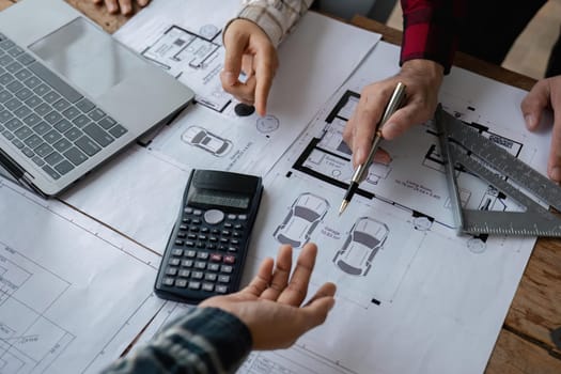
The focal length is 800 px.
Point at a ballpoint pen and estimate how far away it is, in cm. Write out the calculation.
Position in the image: (375, 143)
Opposite edges: (340, 214), (403, 84)
Span in pixels = √((403 - 340)² + (214 - 84)²) = 144 px
Actual span ≈ 14.4 cm
Depth = focal length × actual span / span in pixels = 800 × 14.4 / 144 = 80.0 cm
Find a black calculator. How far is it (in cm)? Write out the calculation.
Position in the image: (209, 236)
Opposite edges: (182, 300), (236, 173)
Span in pixels = √((236 - 182)² + (300 - 173)²) = 138 px
Actual span ≈ 12.7 cm
Depth = focal length × actual span / span in pixels = 800 × 12.7 / 138 = 73.6 cm
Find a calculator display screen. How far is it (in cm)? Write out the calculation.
Position in the image: (218, 199)
Opposite edges: (189, 195), (248, 202)
Span in pixels = √((248 - 189)² + (202 - 195)²) = 59 px
Actual span ≈ 5.6 cm
Depth = focal length × actual span / span in pixels = 800 × 5.6 / 59 = 75.9 cm
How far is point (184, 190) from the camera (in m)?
0.779
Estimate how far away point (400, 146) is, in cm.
81.8
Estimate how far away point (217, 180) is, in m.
0.765
